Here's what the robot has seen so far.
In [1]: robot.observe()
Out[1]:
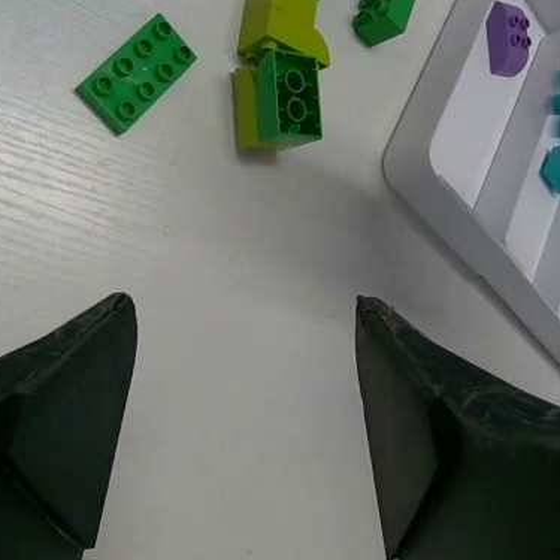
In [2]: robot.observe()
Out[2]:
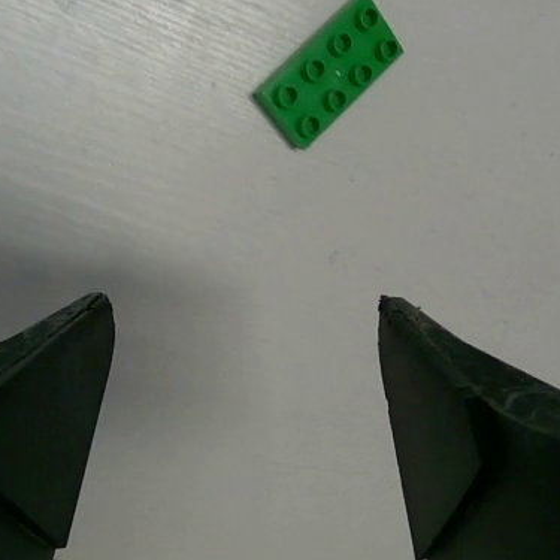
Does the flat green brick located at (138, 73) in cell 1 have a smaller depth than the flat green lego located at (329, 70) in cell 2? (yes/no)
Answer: No
